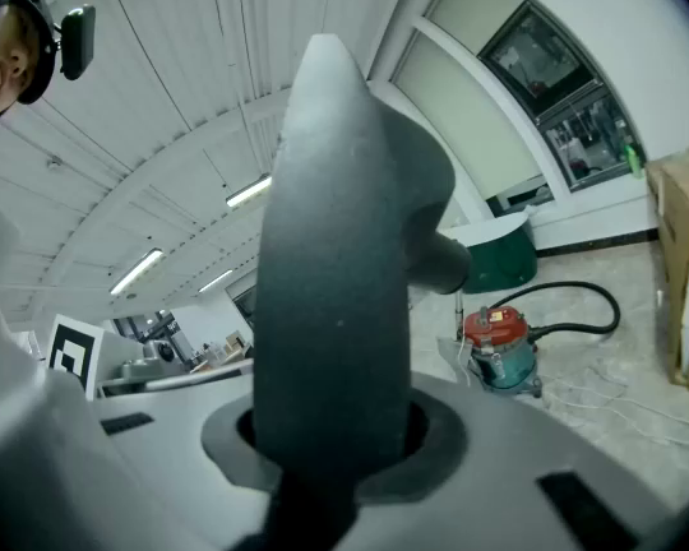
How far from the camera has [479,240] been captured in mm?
1497

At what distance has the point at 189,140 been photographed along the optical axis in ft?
4.16

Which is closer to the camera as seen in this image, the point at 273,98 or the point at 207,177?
the point at 273,98

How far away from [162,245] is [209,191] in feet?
4.33

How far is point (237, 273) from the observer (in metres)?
5.70

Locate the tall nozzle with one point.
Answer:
(338, 257)

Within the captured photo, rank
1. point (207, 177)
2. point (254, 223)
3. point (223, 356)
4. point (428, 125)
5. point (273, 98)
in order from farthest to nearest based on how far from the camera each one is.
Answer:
point (223, 356), point (254, 223), point (207, 177), point (428, 125), point (273, 98)

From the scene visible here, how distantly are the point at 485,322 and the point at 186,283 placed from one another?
6.20 m

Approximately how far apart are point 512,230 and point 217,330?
763.2cm

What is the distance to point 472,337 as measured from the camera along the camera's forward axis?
0.78 metres

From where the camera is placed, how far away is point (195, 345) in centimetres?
567.0

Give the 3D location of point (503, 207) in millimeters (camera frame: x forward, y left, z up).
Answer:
(1895, -1955, 811)

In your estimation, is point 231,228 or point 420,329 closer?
point 420,329

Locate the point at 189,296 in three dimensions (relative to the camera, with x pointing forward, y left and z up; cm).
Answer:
(504.9, 484.8, -71.7)

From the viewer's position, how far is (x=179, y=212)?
6.960 ft

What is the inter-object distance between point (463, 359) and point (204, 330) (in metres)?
7.50

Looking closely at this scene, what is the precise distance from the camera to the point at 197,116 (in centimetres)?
115.5

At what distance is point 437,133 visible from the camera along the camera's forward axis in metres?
1.72
